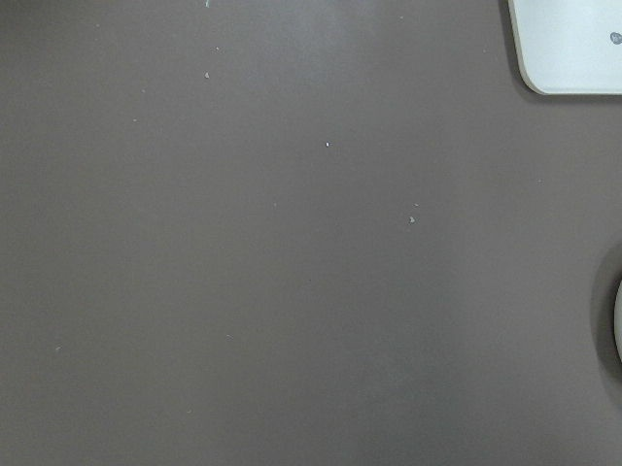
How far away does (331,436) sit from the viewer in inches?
14.80

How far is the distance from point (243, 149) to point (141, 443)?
229 millimetres

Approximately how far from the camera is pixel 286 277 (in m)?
0.369

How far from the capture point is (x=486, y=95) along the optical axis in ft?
1.580

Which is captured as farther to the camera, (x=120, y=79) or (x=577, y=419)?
(x=577, y=419)

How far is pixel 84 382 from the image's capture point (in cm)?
30.2

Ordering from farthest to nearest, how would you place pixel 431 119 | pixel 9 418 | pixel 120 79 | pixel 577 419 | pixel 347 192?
pixel 577 419, pixel 431 119, pixel 347 192, pixel 120 79, pixel 9 418

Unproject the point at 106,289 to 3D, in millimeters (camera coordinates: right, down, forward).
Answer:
(-142, 37, 313)

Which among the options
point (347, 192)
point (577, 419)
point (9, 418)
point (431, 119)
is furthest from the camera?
point (577, 419)

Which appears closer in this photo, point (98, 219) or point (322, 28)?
point (98, 219)

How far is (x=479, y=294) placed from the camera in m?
0.456

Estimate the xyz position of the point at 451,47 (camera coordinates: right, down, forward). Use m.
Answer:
(0.144, -0.195, 0.466)

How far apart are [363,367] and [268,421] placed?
3.70 inches

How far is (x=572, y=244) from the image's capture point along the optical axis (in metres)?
0.522

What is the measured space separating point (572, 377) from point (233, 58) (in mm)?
487

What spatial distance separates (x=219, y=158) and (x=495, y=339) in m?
0.325

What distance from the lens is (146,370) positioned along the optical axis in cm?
31.9

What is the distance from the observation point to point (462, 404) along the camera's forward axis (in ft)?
1.431

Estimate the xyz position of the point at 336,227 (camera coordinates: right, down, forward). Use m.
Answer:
(0.022, -0.007, 0.393)

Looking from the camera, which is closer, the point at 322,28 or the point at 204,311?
the point at 204,311

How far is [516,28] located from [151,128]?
41.7cm

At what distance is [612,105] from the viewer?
577 mm

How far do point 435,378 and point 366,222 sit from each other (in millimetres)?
162
